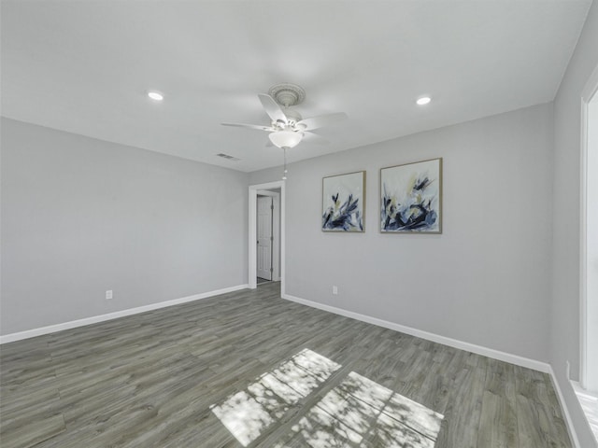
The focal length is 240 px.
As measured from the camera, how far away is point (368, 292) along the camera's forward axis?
360 centimetres

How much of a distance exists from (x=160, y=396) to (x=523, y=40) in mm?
3719

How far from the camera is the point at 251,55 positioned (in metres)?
1.74

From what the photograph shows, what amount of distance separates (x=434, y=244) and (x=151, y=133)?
13.0 ft

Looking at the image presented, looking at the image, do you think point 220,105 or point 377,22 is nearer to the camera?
point 377,22

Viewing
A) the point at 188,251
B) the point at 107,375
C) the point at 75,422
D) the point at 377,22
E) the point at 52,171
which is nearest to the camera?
the point at 377,22

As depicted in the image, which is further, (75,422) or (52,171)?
(52,171)

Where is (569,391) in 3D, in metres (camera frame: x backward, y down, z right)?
(-1.68, 1.15, 1.86)

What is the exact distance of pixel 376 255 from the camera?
3535 mm

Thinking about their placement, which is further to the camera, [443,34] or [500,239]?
[500,239]

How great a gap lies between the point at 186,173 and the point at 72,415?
360 cm

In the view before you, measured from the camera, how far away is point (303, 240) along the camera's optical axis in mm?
4477

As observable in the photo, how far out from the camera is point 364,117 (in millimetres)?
2729

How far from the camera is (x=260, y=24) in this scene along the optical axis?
4.89 feet

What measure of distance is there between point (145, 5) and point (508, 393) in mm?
3804

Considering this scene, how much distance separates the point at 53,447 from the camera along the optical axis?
1534 mm

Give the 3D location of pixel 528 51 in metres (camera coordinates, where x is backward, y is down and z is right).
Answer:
(-1.69, -1.19, 1.59)

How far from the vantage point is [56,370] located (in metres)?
2.37

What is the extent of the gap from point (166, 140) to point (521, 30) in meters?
3.89

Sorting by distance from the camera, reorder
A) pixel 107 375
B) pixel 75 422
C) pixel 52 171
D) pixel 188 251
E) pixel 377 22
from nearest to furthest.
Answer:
pixel 377 22
pixel 75 422
pixel 107 375
pixel 52 171
pixel 188 251

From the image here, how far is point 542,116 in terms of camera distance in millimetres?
2373

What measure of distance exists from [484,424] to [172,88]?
3642 millimetres

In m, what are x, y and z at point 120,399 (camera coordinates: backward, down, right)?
(-1.97, 1.42, -1.45)
